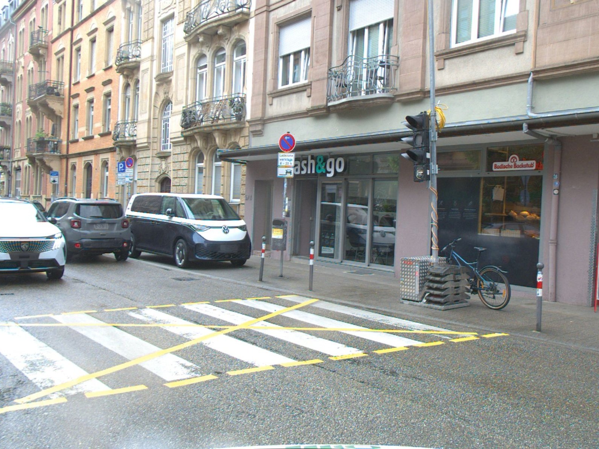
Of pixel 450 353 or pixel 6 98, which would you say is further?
pixel 6 98

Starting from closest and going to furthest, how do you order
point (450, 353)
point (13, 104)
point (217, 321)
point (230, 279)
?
point (450, 353) → point (217, 321) → point (230, 279) → point (13, 104)

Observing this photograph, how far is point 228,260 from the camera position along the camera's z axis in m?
16.1

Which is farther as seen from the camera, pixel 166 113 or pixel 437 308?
pixel 166 113

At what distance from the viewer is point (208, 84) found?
75.3ft

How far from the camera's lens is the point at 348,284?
43.7 feet

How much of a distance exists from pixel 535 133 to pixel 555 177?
1.05 m

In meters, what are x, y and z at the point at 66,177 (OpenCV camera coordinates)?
(-14.56, -2.77, 37.79)

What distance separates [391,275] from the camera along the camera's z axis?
14.7m

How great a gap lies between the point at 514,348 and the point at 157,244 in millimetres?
11643

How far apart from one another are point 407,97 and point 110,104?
70.5 feet

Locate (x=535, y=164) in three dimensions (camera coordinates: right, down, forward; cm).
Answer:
(458, -110, 1170)

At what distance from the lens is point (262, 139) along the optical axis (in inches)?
777

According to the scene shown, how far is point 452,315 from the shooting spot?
9753 millimetres

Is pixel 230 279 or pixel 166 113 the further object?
pixel 166 113

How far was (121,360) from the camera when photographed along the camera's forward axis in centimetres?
631

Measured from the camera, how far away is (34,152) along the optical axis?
1748 inches

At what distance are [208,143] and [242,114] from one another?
108 inches

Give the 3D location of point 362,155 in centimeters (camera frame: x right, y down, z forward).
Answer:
(164, -173, 1574)

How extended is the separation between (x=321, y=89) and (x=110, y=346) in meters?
11.7

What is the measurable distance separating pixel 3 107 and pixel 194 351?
51460 millimetres

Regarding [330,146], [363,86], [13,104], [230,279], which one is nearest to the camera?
[230,279]

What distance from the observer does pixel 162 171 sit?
86.9 ft
